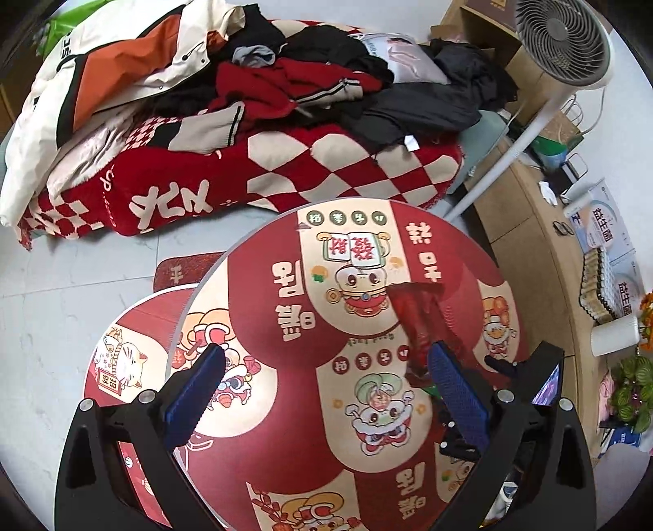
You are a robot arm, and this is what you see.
Prompt: Depth check: which is nearer the camera, the surface at (316, 184) or the surface at (352, 481)?
A) the surface at (316, 184)
B) the surface at (352, 481)
Response: B) the surface at (352, 481)

Prompt: how far away is the surface at (354, 219) from the camera in this shot
A) 35.3 cm
B) 59.2 cm
Response: A) 35.3 cm

Prompt: How far does the surface at (386, 373) lie from the point of view of this shot?
A) 28.6 cm
B) 60.1 cm
Response: A) 28.6 cm

Prompt: What distance is the surface at (447, 332) from the camera at?
A) 55.8 cm
B) 111.3 cm
C) 222.1 cm
D) 28.0 cm
Response: D) 28.0 cm

Prompt: How much distance separates the camera from the surface at (129, 257)?
A) 45.5 cm
B) 31.2 cm
C) 96.4 cm
D) 66.2 cm
Response: D) 66.2 cm

Prompt: Guess how far the surface at (357, 448) is from the lens.
A) 9.7 cm
B) 15.4 cm
C) 24.5 cm
D) 39.0 cm
Response: C) 24.5 cm

